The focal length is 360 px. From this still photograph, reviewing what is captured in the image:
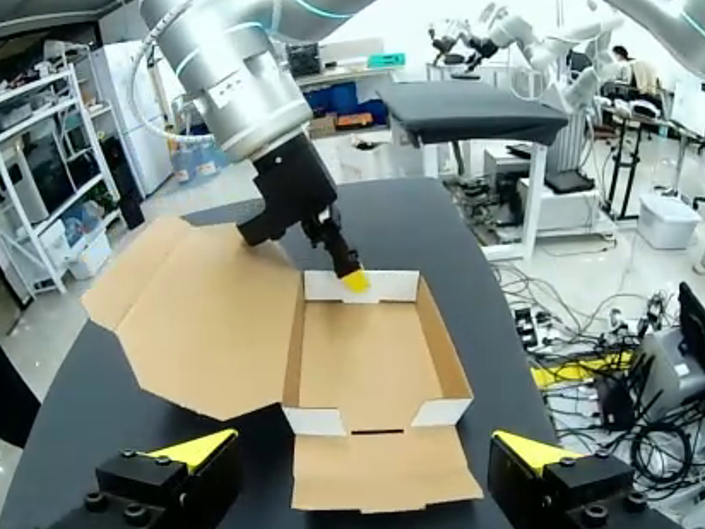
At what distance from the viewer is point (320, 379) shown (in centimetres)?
33.2

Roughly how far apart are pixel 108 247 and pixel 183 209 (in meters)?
0.775

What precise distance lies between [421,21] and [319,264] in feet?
15.179

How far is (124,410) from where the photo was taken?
1.168 ft

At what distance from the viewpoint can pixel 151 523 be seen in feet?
0.166

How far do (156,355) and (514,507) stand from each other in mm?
240

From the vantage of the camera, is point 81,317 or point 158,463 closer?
point 158,463

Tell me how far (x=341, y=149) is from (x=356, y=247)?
206.6 centimetres

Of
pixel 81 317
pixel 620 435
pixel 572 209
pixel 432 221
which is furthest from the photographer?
pixel 81 317

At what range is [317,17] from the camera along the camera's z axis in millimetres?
294

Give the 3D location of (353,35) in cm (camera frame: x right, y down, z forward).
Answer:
(-2.1, -295.5, 396.1)

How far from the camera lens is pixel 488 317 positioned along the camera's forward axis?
0.398 m

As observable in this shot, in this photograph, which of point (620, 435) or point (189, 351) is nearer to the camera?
point (189, 351)

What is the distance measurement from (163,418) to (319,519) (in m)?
0.217

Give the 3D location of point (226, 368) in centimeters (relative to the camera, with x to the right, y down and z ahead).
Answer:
(-9.4, 7.5, 24.8)

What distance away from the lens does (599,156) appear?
2926mm

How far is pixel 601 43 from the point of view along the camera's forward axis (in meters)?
1.099

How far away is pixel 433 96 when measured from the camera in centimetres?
164.6

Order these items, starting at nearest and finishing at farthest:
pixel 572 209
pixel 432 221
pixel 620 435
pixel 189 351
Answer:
pixel 189 351 < pixel 432 221 < pixel 620 435 < pixel 572 209

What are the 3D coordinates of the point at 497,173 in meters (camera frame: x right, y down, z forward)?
(0.876, -0.577, 2.054)

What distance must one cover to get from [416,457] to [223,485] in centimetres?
20.1

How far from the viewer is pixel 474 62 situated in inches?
51.33

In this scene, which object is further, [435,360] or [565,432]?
[565,432]
